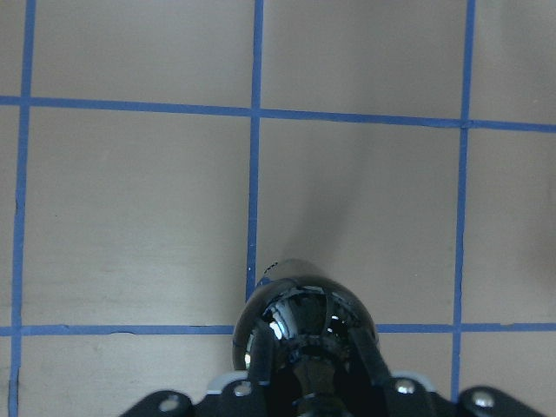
<question>Does the spot at [29, 294] fall at a range of less than 64 cm from the camera? Return JSON.</question>
<answer>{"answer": true}</answer>
<question>Please tell me the depth of the spot at [210, 101] as seen from the camera. In centimetres, please. Return JSON.</question>
<answer>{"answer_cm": 44.0}</answer>
<question>What's the camera's distance to the spot at [210, 137], in centimetres? Return JSON.</question>
<answer>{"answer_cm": 44.0}</answer>
<question>Estimate depth: the spot at [91, 228]. In centimetres, please. Return JSON.</question>
<answer>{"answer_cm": 42.6}</answer>
<question>Not the pixel distance, the real one: how far is the spot at [91, 228] from the spot at [210, 137], in centimetres? Return JSON.</question>
<answer>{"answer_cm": 15.9}</answer>
<question>Please compute the straight-line distance between the spot at [210, 101] and the spot at [29, 294]. In centimetres, please. Return JSON.</question>
<answer>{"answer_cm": 27.9}</answer>
